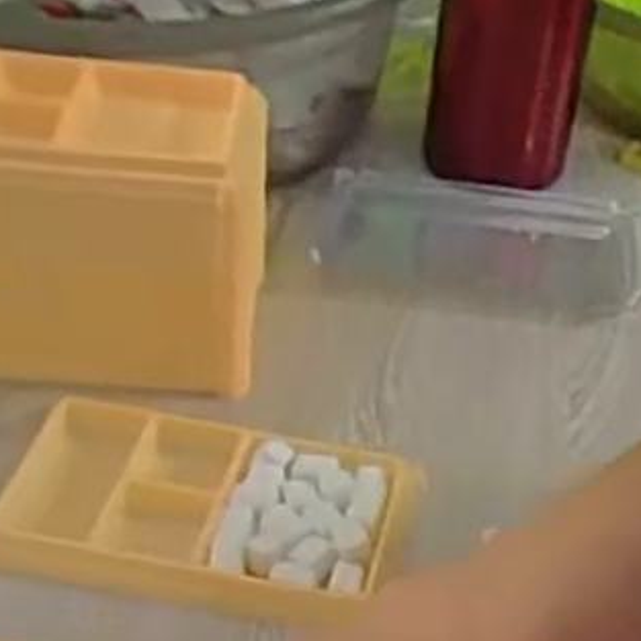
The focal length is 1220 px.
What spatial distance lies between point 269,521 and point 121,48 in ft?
0.675

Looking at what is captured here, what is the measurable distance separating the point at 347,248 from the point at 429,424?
0.168 meters

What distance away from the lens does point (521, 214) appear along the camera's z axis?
0.577 metres

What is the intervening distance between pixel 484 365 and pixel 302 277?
0.303 ft

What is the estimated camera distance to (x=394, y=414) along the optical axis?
457 millimetres

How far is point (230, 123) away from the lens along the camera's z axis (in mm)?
474

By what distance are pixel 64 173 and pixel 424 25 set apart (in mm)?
346

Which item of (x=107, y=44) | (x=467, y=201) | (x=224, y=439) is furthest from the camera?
(x=467, y=201)

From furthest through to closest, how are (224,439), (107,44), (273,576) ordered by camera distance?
(107,44) → (224,439) → (273,576)

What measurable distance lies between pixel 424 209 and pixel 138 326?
0.599 feet

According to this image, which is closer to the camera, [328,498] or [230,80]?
[328,498]

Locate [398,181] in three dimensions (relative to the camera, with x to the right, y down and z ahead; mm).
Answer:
(37, -66, 585)

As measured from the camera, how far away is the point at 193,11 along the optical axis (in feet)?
2.275

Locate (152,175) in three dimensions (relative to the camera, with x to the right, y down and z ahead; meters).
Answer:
(-0.056, -0.048, 0.416)

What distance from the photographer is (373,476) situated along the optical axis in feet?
1.371

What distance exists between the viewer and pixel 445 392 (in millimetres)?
472

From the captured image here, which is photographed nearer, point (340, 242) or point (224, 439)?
point (224, 439)

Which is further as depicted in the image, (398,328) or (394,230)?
(394,230)

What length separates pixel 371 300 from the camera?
1.703 feet

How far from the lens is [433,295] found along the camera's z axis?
1.708 ft

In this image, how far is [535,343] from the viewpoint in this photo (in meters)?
0.502

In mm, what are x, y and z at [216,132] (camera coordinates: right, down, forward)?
(-39, -71, 475)

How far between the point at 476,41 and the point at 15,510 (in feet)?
1.018
